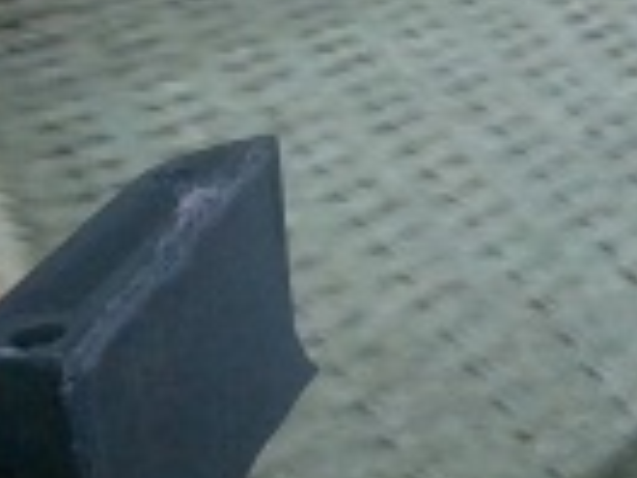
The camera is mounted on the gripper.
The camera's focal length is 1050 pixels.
Looking through the camera, the point at (142, 422) is about three inches away.
The point at (484, 26) and the point at (460, 330) differ in depth, and the closer of them is the point at (460, 330).
In camera coordinates, the point at (393, 287) has a depth of eleven inches.
Along the camera's viewing axis, the point at (523, 79) is thirteen inches out.
